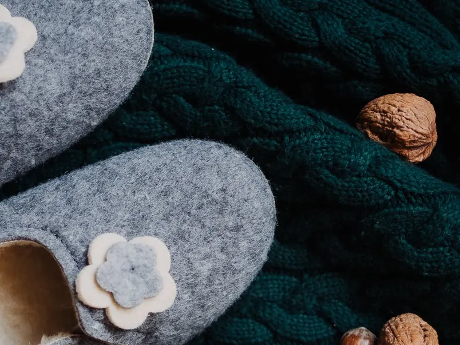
**Question:** Could you tell me the width of the gray felt flower at (127, 278)? (in m) Just the number.
**Answer:** 0.045

**Question:** Estimate the distance from the camera to the gray felt flower at (127, 278). (in m) Just the number.
**Answer:** 0.539

**Question:** Estimate the real-world distance between the gray felt flower at (127, 278) and the gray felt slipper at (36, 290). (in m) Just the number.
**Answer:** 0.065

